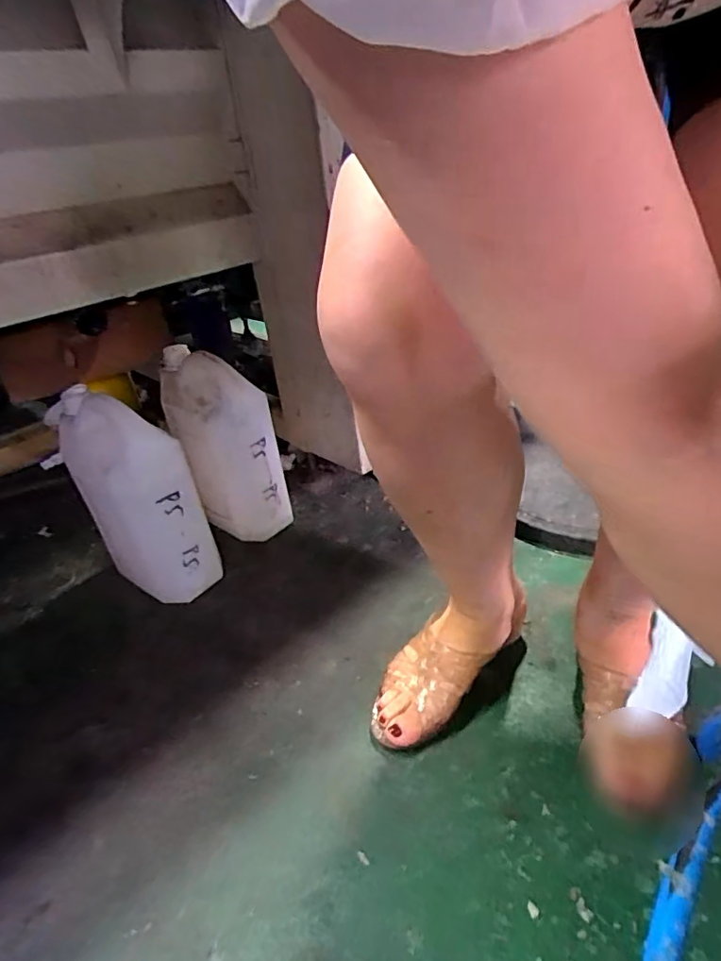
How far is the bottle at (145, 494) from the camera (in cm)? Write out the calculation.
Edge pixels: (80, 384), (194, 600)
Physical size: about 33.8 cm
Apparent size = sqrt((194 - 80)^2 + (600 - 384)^2) = 244 px
Focal length: about 540 px
Distance from the camera = focal length * physical size / apparent size = 540 * 33.8 / 244 = 74.8 cm
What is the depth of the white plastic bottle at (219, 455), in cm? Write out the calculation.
Edge pixels: (200, 350), (253, 541)
Physical size: about 31.1 cm
Apparent size = sqrt((253 - 200)^2 + (541 - 350)^2) = 198 px
Distance from the camera = focal length * physical size / apparent size = 540 * 31.1 / 198 = 84.8 cm
